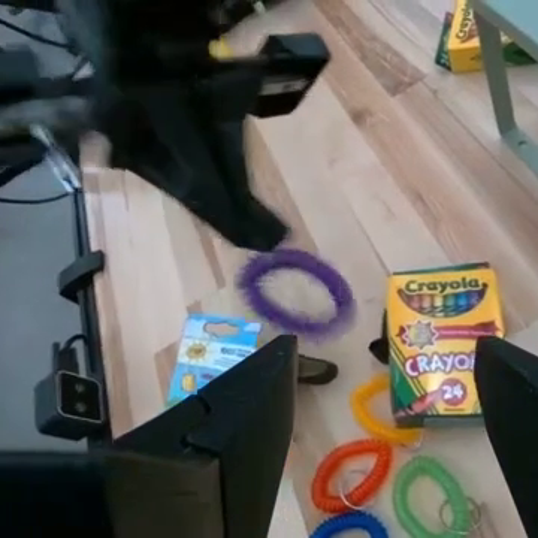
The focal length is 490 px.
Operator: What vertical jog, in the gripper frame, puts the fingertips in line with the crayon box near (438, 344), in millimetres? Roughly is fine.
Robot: 93 millimeters down.
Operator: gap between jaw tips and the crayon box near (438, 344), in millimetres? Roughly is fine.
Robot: 203 millimeters.
